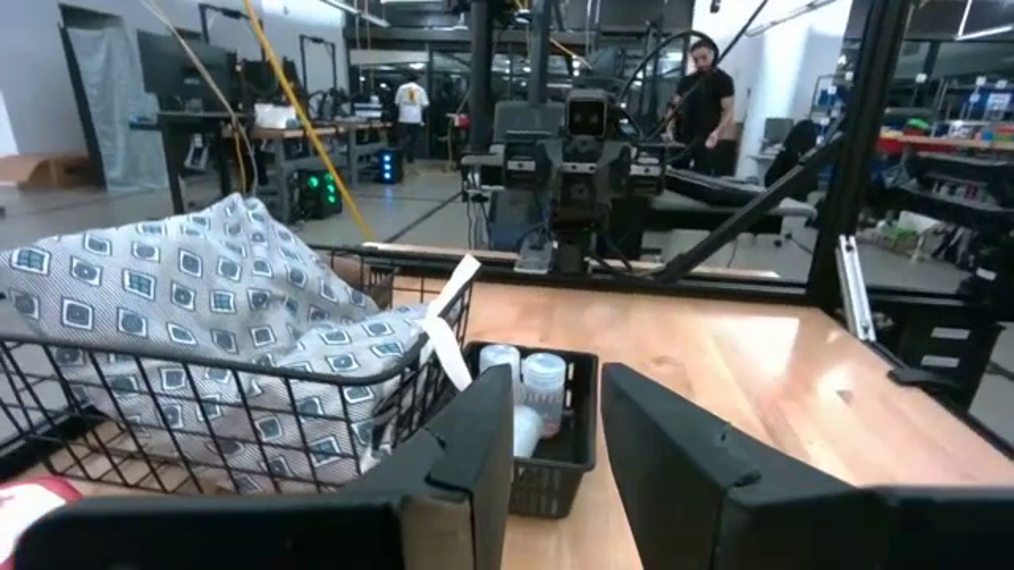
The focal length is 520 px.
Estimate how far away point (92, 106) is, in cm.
455.7
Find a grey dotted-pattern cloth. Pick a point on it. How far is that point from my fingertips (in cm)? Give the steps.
Where the fingertips would meet: pixel (559, 380), depth ~ 11.0 cm
Grey dotted-pattern cloth: pixel (202, 284), depth ~ 36.9 cm
Ahead = object depth - fingertip depth = 36.9 - 11.0 = 25.9 cm
Right of the fingertips ~ -23.4 cm
Down from the fingertips ~ -2.4 cm
Straight-line distance = sqrt(ahead**2 + right**2 + down**2) = sqrt(25.9**2 + (-23.4)**2 + (-2.4)**2) = 35.0 cm
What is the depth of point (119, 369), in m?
0.32
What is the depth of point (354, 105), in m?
5.01
